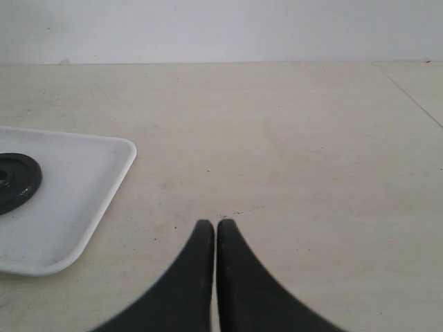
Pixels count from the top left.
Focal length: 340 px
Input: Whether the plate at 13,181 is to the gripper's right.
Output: Nope.
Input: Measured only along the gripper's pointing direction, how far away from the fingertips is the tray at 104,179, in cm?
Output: 24.5 centimetres.
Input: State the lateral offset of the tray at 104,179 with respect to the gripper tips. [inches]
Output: 4.9 inches to the left.
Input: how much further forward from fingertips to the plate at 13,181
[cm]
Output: 22.3 centimetres.
